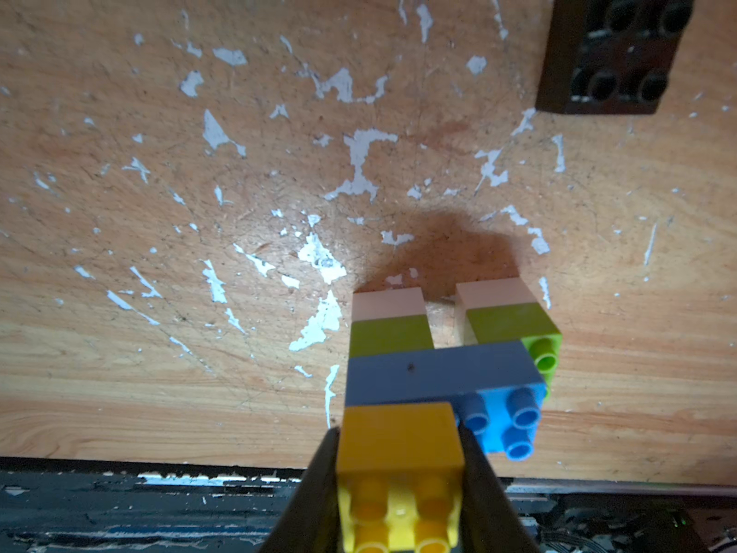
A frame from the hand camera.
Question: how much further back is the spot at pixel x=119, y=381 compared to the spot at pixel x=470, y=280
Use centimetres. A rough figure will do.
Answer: 3 cm.

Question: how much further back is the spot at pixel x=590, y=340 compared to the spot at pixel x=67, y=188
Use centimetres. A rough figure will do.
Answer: 4 cm.

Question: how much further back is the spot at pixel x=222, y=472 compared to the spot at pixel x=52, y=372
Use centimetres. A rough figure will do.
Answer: 5 cm.

